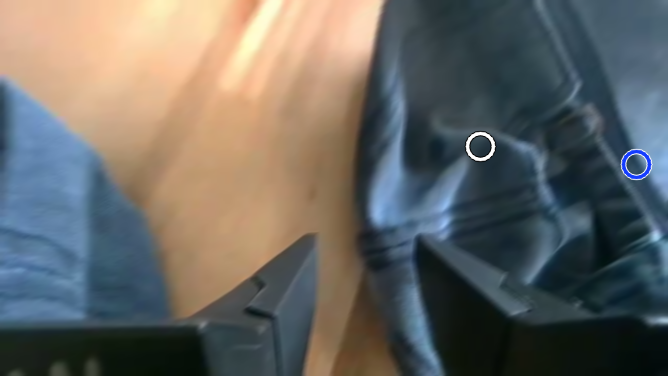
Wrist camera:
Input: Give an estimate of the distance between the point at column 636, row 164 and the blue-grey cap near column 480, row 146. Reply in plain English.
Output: As the crow flies, the point at column 636, row 164 to the blue-grey cap near column 480, row 146 is 8.1 centimeters.
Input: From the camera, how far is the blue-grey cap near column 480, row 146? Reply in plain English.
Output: From the viewpoint of this photo, the blue-grey cap near column 480, row 146 is 14.5 centimeters away.
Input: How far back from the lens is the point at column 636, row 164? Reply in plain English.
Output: The depth of the point at column 636, row 164 is 15.8 centimeters.
